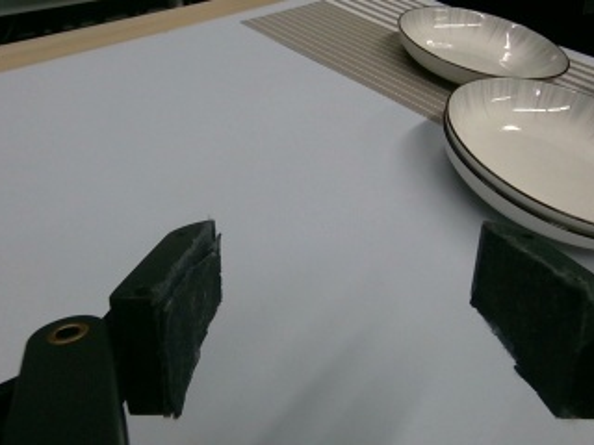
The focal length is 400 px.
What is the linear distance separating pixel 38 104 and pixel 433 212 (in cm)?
30.1

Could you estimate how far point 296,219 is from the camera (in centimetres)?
25.5

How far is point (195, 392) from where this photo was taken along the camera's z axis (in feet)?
0.583

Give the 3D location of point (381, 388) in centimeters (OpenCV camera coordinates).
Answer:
(3.9, 7.7, 18.5)

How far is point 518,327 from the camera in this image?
0.270 feet

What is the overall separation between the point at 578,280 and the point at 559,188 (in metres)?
0.258

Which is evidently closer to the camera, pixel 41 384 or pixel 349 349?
pixel 41 384

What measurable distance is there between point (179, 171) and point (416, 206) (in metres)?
0.163

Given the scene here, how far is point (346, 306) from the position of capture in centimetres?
21.4

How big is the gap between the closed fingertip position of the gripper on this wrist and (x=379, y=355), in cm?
10.5

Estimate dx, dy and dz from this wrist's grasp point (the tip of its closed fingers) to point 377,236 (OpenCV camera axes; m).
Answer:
(0.037, 0.001, 0.139)

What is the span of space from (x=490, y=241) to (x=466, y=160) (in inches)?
7.08

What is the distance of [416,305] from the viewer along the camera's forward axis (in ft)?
0.718

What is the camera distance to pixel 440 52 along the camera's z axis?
1.512ft

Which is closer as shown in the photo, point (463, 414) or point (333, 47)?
point (463, 414)

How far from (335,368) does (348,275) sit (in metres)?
0.056

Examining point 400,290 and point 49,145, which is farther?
point 49,145

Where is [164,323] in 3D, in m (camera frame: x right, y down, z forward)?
(-0.022, 0.017, 0.067)

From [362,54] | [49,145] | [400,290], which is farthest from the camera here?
[362,54]

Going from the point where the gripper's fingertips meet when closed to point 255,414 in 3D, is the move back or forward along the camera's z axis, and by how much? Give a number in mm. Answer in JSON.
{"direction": "forward", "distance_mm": 60}

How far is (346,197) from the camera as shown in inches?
10.75

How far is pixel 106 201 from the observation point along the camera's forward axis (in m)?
0.249

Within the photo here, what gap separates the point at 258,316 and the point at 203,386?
43 millimetres

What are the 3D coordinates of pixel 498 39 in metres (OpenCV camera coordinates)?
(0.240, -0.218, 0.468)

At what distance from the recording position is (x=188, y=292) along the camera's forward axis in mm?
78

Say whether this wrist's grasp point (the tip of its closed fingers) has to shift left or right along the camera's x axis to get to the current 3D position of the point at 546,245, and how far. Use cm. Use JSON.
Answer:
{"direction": "right", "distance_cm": 3.9}

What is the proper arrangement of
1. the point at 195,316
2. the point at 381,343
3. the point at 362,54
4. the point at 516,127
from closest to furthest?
1. the point at 195,316
2. the point at 381,343
3. the point at 516,127
4. the point at 362,54
